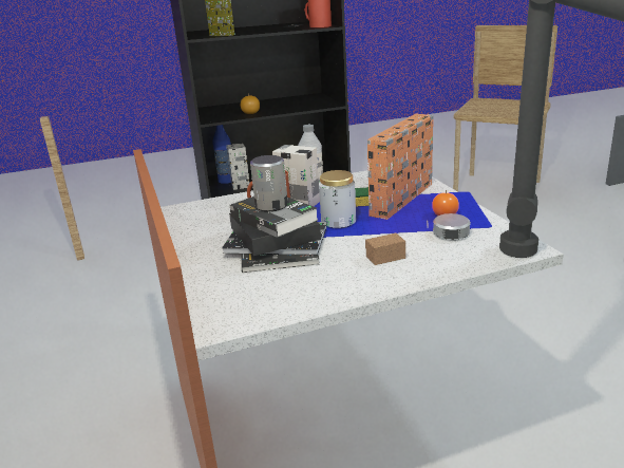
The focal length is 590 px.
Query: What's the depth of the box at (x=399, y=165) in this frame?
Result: about 1.48 m
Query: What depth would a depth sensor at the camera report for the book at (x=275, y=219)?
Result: about 1.28 m
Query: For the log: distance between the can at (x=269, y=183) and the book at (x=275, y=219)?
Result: about 0.08 m
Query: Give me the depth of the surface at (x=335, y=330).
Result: about 2.13 m
